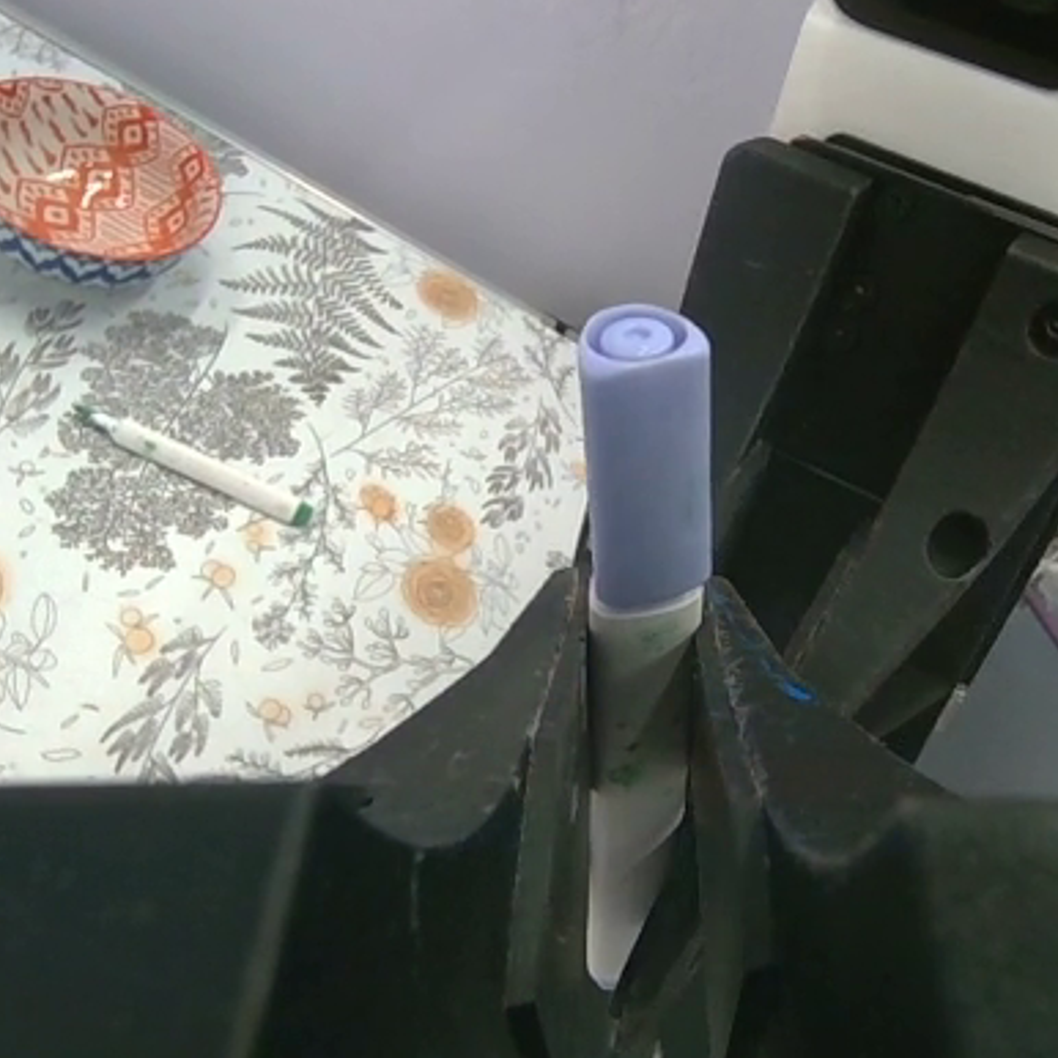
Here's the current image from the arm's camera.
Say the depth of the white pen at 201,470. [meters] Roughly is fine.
0.49m
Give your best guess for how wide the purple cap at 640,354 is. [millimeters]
12mm
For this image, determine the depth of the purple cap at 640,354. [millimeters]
96mm
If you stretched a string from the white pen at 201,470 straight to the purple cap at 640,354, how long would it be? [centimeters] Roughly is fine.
45cm
